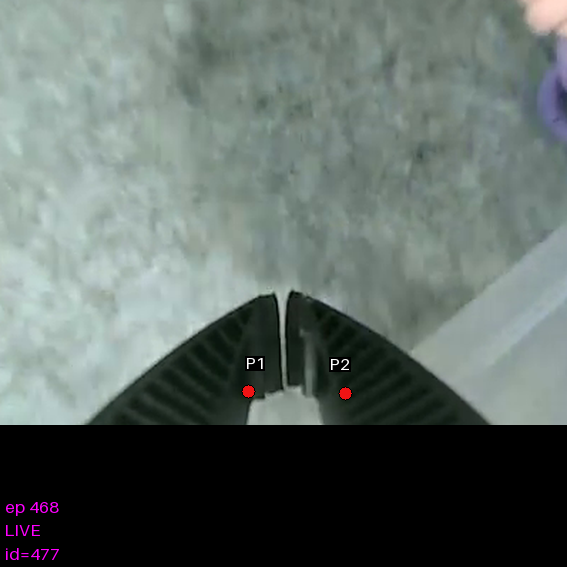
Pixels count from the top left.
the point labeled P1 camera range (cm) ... 11.6
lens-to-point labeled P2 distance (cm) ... 9.9
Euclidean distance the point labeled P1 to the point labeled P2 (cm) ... 2.4
